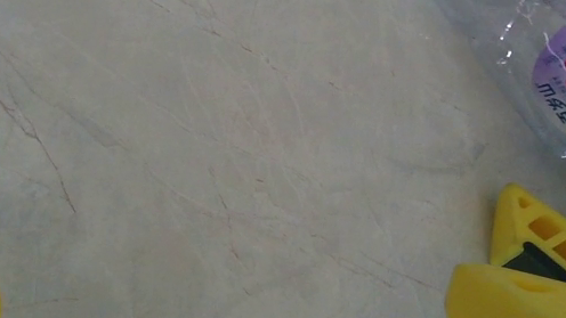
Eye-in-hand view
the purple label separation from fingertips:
9 in.
